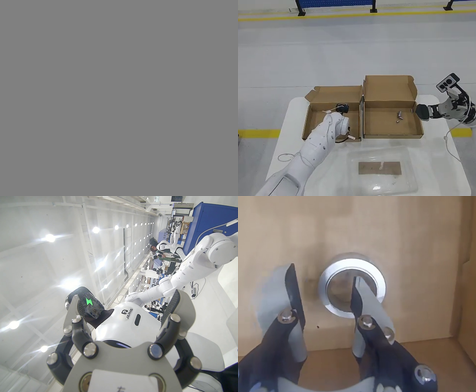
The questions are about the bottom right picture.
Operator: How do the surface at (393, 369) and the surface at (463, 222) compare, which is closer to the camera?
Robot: surface at (393, 369)
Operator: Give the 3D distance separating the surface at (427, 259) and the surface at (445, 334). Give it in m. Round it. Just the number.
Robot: 0.07
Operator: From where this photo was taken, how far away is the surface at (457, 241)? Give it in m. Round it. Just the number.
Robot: 0.13
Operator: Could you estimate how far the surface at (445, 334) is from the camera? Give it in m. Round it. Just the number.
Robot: 0.16
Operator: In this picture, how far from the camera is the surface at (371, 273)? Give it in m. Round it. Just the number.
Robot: 0.13
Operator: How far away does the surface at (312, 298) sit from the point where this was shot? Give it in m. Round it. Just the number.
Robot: 0.14
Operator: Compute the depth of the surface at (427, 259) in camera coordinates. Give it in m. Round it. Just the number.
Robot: 0.13
